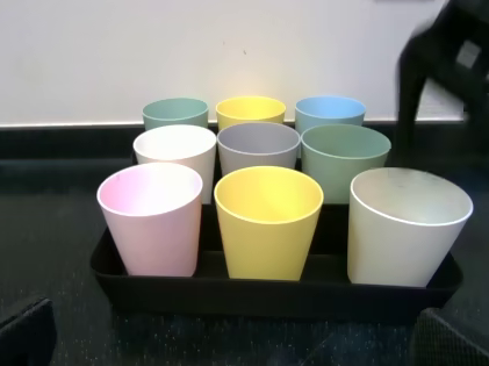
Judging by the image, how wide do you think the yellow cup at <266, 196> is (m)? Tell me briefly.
Something like 0.064 m.
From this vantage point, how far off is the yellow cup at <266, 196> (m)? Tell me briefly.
0.301 m or so.
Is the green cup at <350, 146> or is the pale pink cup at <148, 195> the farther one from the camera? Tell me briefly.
The green cup lies farther out.
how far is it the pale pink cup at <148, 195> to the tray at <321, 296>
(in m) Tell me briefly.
I get 0.150 m.
